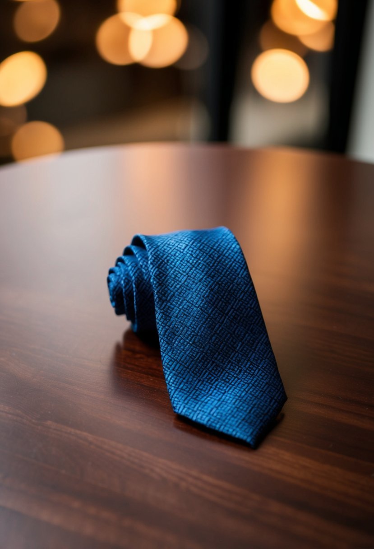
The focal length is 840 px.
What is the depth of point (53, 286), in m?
0.636
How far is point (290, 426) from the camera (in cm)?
49.8
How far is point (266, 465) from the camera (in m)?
0.471
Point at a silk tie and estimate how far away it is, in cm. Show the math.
Pixel: (203, 327)
Endpoints: (153, 236), (260, 439)
Size in the image = √((260 − 153)² + (439 − 236)²) = 229 px
True size ≈ 14.5 cm
Depth = focal length × true size ÷ size in the image = 840 × 14.5 ÷ 229 = 53.2 cm
